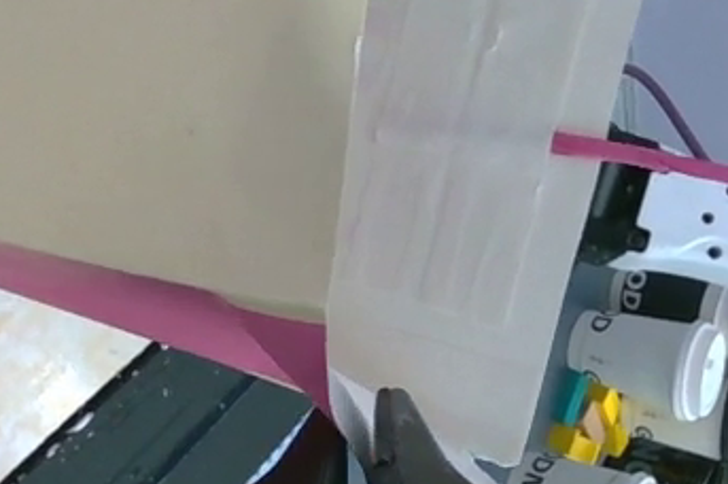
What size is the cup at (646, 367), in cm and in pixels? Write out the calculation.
True size ~ 13.8 cm
Opposite edges: (568, 360), (724, 375)
Apparent size = sqrt((724 - 568)**2 + (375 - 360)**2) = 157 px
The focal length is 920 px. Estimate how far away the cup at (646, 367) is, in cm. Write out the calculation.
Depth = focal length * true size / apparent size = 920 * 13.8 / 157 = 80.9 cm
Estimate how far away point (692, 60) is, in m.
0.801
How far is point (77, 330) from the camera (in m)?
0.424
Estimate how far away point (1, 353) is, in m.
0.393
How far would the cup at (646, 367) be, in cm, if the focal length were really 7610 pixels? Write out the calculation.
Depth = focal length * true size / apparent size = 7610 * 13.8 / 157 = 668.9 cm
